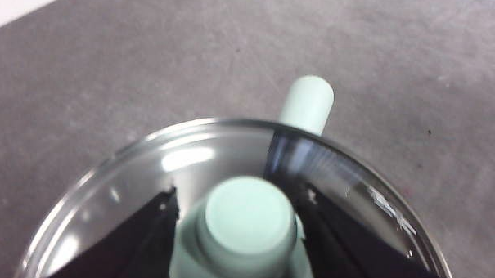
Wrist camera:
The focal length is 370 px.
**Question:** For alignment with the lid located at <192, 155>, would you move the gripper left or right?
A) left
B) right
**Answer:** A) left

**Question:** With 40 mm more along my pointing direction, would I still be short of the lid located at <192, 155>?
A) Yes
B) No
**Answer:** A) Yes

